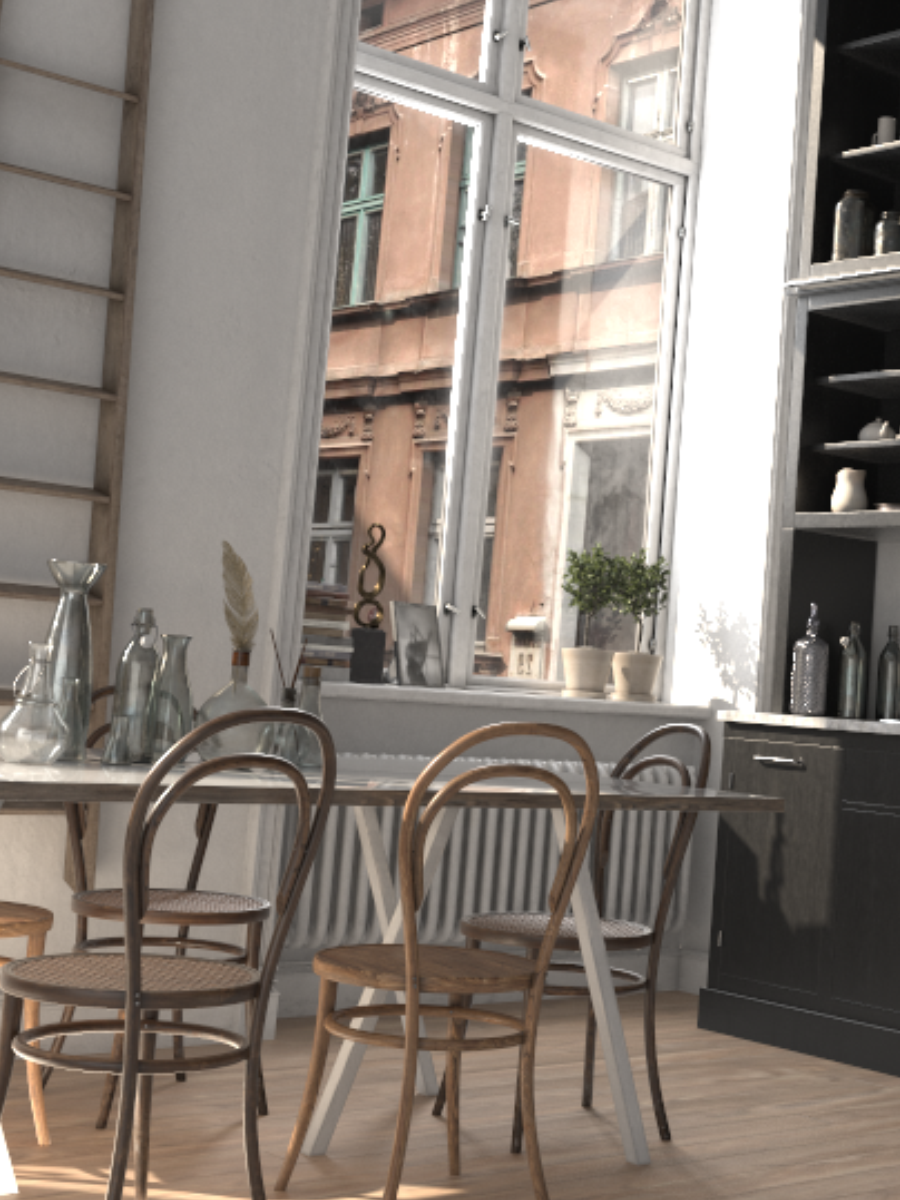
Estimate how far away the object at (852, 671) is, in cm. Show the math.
Endpoints: (855, 624), (851, 719)
Physical size ≈ 30.2 cm
Size in pixels = √((855 - 851)² + (719 - 624)²) = 95 px
Focal length ≈ 1980 px
Depth = focal length × physical size / size in pixels = 1980 × 30.2 / 95 = 629.4 cm
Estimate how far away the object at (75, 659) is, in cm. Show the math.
Endpoints: (73, 559), (73, 761)
Physical size ≈ 39.9 cm
Size in pixels = 761 - 559 = 202 px
Depth = focal length × physical size / size in pixels = 1980 × 39.9 / 202 = 391.1 cm
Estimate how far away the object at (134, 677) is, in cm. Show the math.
Endpoints: (144, 607), (122, 765)
Physical size ≈ 31.3 cm
Size in pixels = √((144 - 122)² + (765 - 607)²) = 160 px
Depth = focal length × physical size / size in pixels = 1980 × 31.3 / 160 = 387.3 cm
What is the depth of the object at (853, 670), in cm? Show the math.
Endpoints: (854, 620), (850, 719)
Physical size ≈ 30.8 cm
Size in pixels = √((854 - 850)² + (719 - 620)²) = 99 px
Depth = focal length × physical size / size in pixels = 1980 × 30.8 / 99 = 616.0 cm
